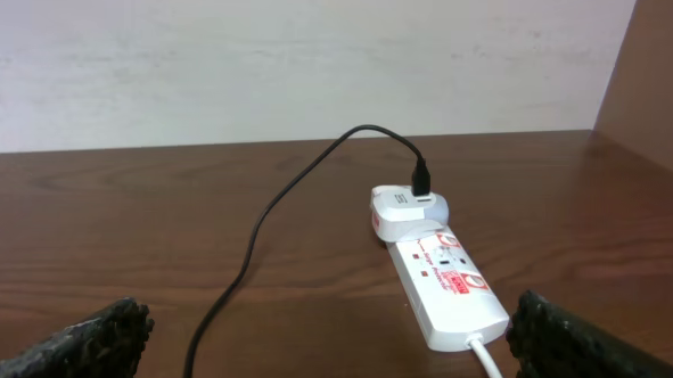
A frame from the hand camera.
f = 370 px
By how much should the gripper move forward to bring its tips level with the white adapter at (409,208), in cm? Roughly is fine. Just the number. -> 24
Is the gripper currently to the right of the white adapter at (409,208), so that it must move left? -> No
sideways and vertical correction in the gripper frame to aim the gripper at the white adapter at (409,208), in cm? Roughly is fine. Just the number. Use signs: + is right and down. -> (8, 8)
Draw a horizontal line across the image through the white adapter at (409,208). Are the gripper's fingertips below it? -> Yes
